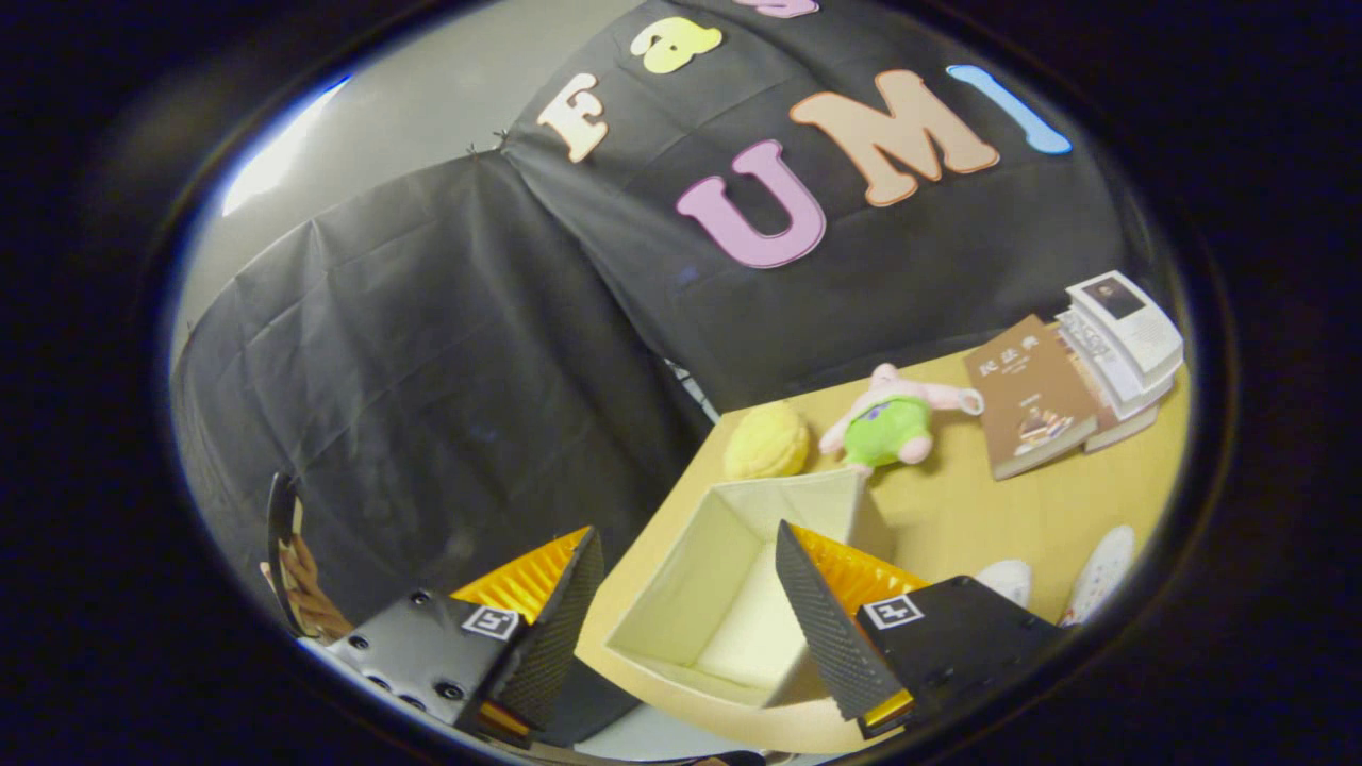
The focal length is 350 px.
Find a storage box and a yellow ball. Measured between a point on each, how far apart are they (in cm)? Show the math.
Storage box: pixel (707, 631), depth ≈ 35.0 cm
Yellow ball: pixel (768, 445), depth ≈ 57.3 cm
Offset in the image plane ≈ 27.4 cm
Depth offset = 57.3 - 35.0 = 22.3 cm
Distance = √(offset in the image plane² + depth offset²) = √(27.4² + 22.3²) = 35.3 cm
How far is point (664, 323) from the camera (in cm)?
103.7
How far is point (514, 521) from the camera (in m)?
0.642
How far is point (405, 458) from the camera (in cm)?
53.4
